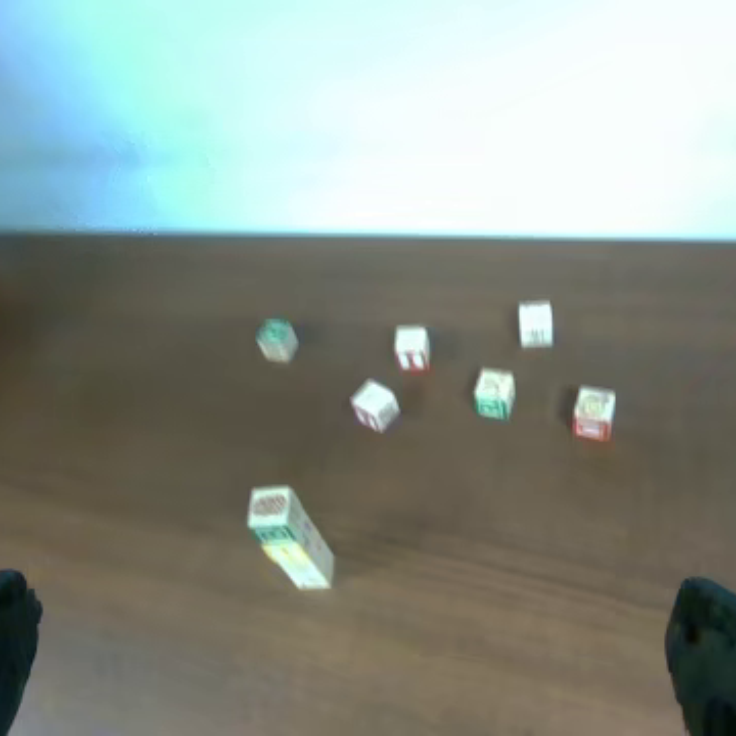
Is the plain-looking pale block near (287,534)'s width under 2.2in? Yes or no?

yes

